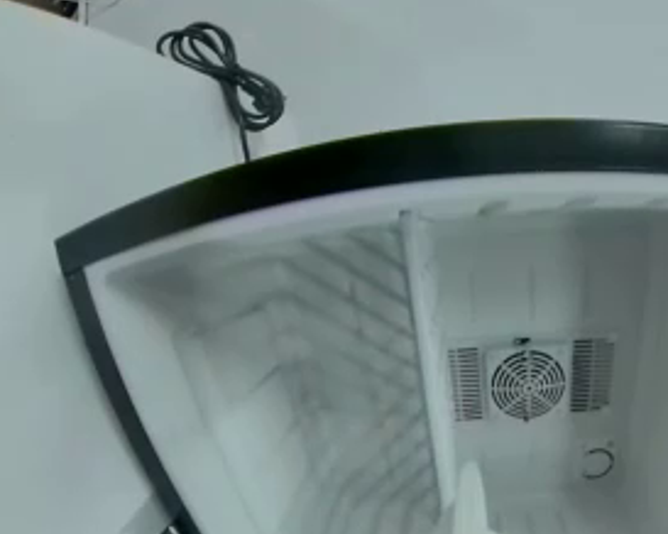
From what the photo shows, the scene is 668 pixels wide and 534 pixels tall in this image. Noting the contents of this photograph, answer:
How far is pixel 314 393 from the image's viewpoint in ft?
1.324

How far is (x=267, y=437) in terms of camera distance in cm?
31.6

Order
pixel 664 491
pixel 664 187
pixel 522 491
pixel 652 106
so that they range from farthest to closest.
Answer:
pixel 652 106 > pixel 522 491 > pixel 664 491 > pixel 664 187

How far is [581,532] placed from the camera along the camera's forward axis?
26.8 cm

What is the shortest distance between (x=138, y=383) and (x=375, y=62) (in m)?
0.648

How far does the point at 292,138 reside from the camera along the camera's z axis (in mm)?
718

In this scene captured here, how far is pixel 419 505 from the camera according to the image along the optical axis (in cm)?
38.8

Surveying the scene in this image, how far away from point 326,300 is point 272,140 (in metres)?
0.270

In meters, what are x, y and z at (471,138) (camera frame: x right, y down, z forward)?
(0.049, -0.052, 0.141)

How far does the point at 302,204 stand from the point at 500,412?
1.018 ft

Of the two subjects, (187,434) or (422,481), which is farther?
(422,481)

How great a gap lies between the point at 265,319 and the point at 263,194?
209 millimetres

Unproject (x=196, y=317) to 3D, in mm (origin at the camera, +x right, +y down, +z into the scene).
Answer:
(-98, 32, 274)

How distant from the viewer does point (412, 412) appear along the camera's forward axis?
37.7 cm

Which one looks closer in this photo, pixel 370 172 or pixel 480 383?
pixel 370 172

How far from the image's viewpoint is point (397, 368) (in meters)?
0.376

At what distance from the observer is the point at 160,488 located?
230 mm
